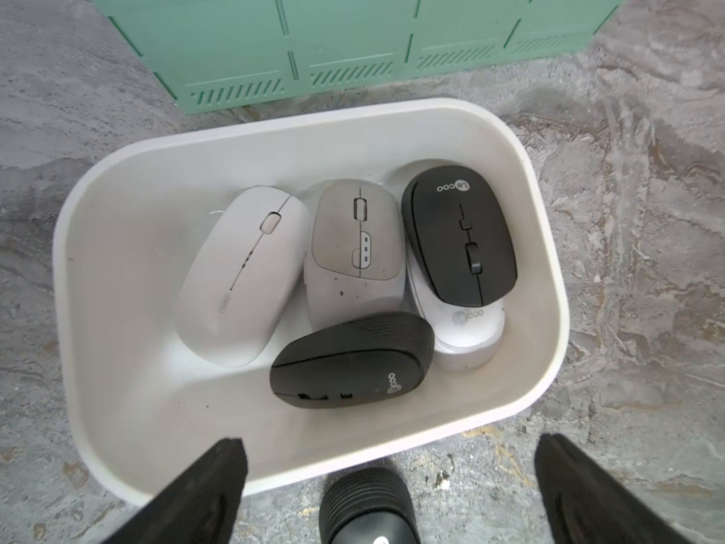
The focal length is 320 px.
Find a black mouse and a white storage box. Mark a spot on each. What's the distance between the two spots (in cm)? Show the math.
Black mouse: pixel (456, 228), depth ≈ 18.7 cm
White storage box: pixel (154, 403), depth ≈ 17.8 cm
Offset in the image plane ≈ 19.4 cm
Depth offset = 18.7 - 17.8 = 0.9 cm
Distance = sqrt(offset in the image plane^2 + depth offset^2) = sqrt(19.4^2 + 0.9^2) = 19.4 cm
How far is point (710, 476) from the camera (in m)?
0.242
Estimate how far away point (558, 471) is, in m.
0.083
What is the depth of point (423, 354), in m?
0.180
